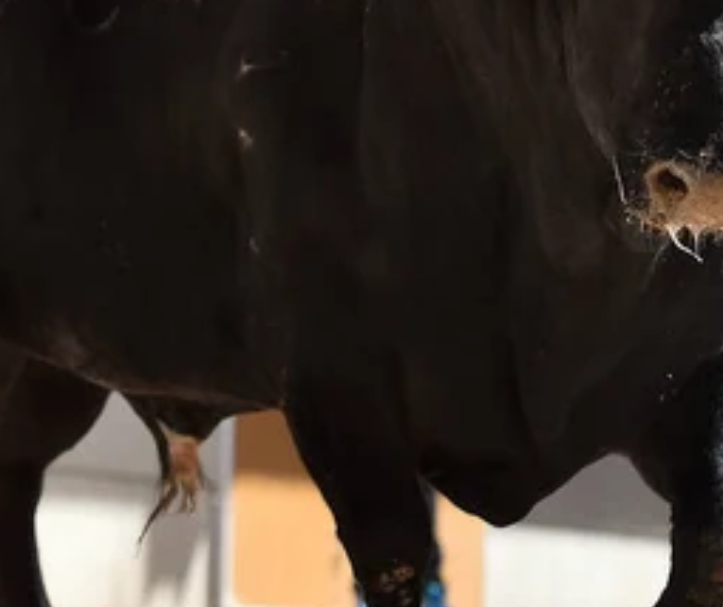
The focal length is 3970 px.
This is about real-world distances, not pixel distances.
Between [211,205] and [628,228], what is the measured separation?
3.46 feet

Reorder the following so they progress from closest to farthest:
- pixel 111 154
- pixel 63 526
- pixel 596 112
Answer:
pixel 596 112 < pixel 111 154 < pixel 63 526

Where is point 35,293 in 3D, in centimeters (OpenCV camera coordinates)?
(-65, -2, 790)

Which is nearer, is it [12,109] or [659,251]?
[659,251]

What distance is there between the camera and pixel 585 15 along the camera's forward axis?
21.6 feet

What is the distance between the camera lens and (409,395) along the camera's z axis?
22.8 ft

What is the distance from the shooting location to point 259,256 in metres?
7.18

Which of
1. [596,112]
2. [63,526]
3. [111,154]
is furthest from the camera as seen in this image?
[63,526]

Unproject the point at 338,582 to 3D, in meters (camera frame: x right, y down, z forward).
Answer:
(-0.09, 1.08, 15.33)

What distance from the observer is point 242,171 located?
7.32 metres

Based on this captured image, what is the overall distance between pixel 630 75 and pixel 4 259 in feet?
6.41

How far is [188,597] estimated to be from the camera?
14441mm

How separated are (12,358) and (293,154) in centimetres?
162

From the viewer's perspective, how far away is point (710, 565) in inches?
268

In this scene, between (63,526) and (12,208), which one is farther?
(63,526)

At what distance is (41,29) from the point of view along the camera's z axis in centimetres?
795

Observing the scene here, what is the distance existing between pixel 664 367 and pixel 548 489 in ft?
0.98

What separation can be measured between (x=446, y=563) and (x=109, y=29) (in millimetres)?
7916

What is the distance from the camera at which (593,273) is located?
6.83m

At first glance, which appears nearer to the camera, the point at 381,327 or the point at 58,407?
the point at 381,327

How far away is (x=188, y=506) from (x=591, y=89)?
2.39 m

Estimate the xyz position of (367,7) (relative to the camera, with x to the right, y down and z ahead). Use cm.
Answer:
(1, -53, 715)

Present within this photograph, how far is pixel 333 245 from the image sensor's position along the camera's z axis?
7003 mm
